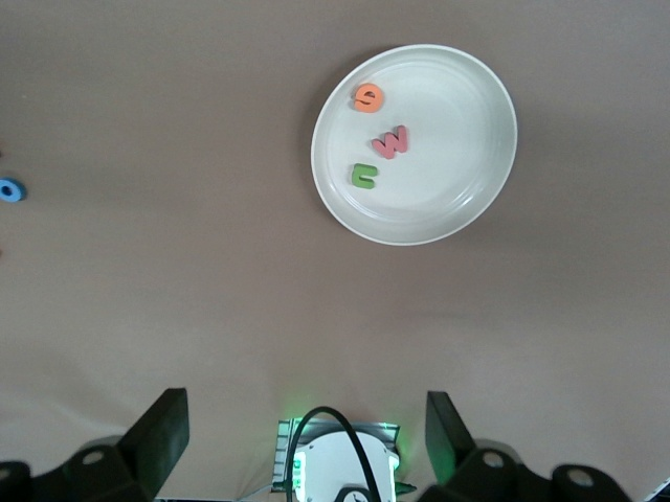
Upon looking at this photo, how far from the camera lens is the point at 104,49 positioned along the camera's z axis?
35.2cm

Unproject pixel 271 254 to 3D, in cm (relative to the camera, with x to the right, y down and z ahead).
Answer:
(-7.7, 0.2, 47.2)

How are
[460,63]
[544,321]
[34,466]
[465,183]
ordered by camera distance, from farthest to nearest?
[34,466] > [544,321] > [465,183] > [460,63]

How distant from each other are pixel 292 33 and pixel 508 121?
21.2cm

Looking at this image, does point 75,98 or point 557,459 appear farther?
point 557,459

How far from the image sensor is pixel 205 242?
0.460 m

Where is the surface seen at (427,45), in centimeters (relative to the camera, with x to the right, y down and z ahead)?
(7.5, -17.3, 33.5)

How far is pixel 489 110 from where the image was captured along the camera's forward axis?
0.381m

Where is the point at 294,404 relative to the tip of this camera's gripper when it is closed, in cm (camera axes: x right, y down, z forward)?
(-5.5, 17.3, 45.5)

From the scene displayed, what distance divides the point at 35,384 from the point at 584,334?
2.563 feet

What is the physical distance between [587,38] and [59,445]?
0.895 m

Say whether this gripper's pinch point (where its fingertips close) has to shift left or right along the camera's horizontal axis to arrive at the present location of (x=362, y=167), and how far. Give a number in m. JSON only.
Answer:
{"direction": "right", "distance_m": 0.036}

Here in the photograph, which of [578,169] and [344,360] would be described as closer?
[578,169]

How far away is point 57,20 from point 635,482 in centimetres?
112.1

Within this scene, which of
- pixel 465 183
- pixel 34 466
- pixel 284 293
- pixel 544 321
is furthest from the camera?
pixel 34 466

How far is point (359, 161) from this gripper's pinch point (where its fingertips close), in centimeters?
29.3

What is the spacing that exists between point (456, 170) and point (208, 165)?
0.255 meters

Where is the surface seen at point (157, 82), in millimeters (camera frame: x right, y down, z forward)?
(-165, -156, 368)

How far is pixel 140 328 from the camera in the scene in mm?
527

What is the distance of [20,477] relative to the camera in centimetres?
9.9

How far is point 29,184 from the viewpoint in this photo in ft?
1.364

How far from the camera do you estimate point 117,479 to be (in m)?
0.098

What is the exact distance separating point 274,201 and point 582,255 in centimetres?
37.2

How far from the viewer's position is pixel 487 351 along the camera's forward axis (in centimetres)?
57.0

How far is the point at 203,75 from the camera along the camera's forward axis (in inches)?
14.43

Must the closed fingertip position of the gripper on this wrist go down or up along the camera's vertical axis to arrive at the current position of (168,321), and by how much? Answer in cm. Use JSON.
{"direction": "down", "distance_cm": 3.0}

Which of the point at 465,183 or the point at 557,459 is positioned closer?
the point at 465,183
